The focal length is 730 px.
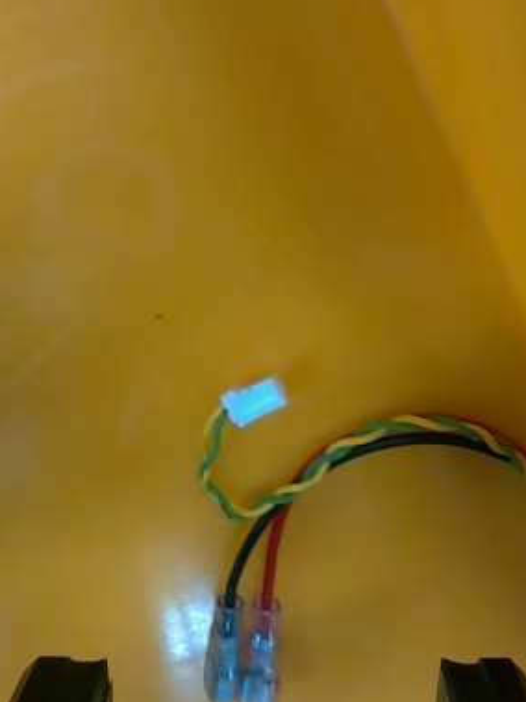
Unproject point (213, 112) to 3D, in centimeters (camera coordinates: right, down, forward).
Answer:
(-0.7, -3.3, 10.1)

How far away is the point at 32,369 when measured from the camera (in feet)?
0.381

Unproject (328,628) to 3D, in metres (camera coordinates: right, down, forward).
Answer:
(0.012, 0.051, 0.136)

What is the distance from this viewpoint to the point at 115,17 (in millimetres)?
96

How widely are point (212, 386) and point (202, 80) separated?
4.6cm

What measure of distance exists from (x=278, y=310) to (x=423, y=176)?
0.029m

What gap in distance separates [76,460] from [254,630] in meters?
0.046

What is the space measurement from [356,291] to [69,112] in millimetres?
49

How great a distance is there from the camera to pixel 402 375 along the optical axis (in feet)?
0.379

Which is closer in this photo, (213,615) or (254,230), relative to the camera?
(254,230)

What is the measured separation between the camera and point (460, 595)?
0.132 meters

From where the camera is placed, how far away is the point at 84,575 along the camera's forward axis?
0.433 ft

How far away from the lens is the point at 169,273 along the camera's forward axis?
110 millimetres

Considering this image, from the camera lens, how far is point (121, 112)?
10.1 cm

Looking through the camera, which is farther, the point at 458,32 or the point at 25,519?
the point at 25,519

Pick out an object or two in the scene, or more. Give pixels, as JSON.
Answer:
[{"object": "cable", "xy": [406, 438]}]

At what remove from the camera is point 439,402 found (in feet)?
0.386
